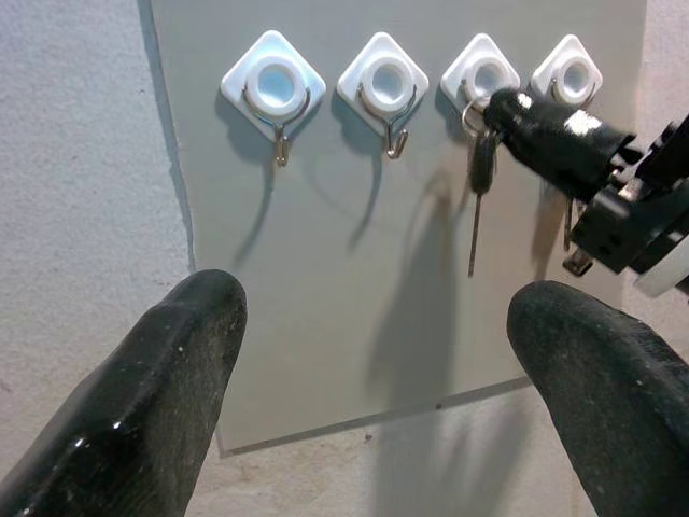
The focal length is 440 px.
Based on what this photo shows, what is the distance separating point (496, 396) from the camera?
311 mm

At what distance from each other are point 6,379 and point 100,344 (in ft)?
0.15

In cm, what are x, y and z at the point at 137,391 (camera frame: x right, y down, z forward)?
(-2.9, 1.8, 5.9)

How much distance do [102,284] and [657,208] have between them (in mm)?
256

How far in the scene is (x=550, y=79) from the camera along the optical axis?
265mm

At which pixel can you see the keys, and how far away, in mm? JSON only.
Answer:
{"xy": [480, 179], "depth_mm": 234}

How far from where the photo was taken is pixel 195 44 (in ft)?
0.70

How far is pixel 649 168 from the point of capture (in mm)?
180

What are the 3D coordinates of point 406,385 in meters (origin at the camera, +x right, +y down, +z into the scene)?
(0.036, 0.084, 0.285)

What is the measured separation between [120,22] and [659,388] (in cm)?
24.4

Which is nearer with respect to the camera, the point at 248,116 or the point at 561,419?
the point at 561,419

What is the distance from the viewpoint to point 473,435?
312mm

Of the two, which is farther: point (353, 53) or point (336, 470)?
point (336, 470)

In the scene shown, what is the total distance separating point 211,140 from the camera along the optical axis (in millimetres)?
222

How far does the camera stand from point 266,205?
23.6 centimetres

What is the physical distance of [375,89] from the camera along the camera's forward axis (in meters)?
0.23

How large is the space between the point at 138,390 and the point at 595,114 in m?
0.31

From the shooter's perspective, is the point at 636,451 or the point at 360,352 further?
the point at 360,352
